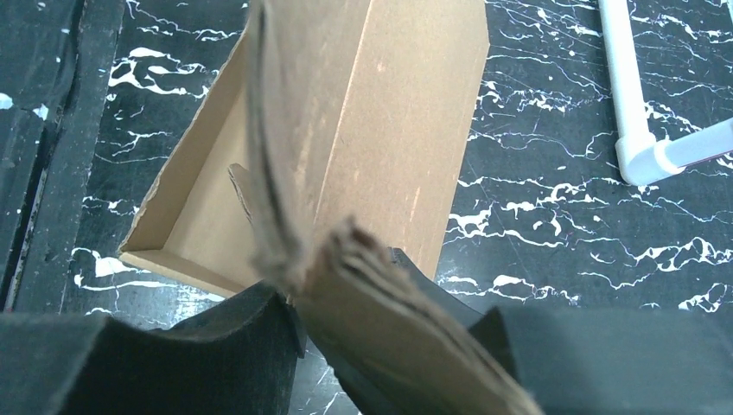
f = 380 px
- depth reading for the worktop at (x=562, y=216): 36 centimetres.
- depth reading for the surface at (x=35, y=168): 28 centimetres.
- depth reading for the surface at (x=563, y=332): 3 centimetres.
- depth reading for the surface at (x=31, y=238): 27 centimetres.
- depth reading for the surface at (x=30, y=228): 27 centimetres.
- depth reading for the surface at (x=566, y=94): 40 centimetres.
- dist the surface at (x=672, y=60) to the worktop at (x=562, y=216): 27 centimetres.
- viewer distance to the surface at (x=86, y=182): 28 centimetres.
